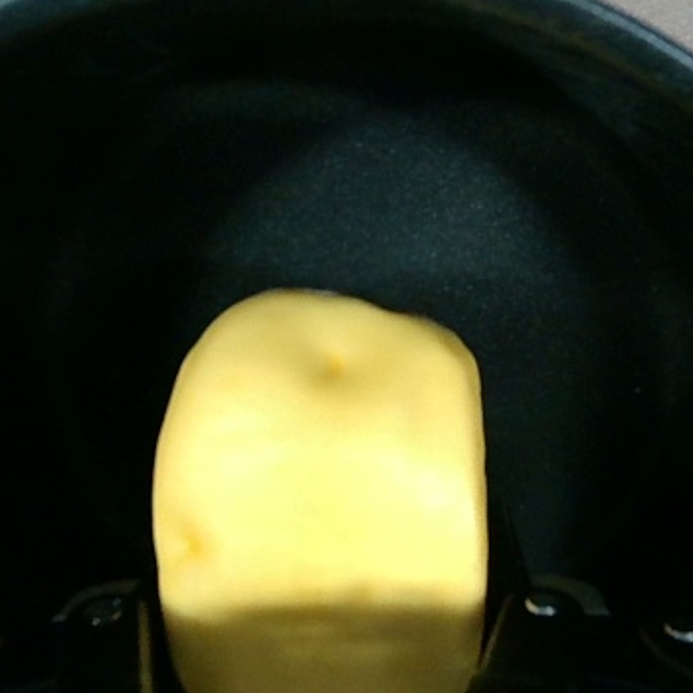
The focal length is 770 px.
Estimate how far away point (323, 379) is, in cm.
11.5
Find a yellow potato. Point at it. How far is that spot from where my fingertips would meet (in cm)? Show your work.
Where the fingertips would meet: pixel (348, 537), depth ≈ 16.4 cm
Yellow potato: pixel (321, 482), depth ≈ 10.9 cm
Ahead = object depth − fingertip depth = 10.9 − 16.4 = -5.5 cm
Right of the fingertips ≈ 0.0 cm
Down from the fingertips ≈ -2.8 cm
Straight-line distance = √(ahead² + right² + down²) = √((-5.5)² + 0.0² + (-2.8)²) = 6.2 cm
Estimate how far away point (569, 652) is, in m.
0.104
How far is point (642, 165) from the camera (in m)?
0.154
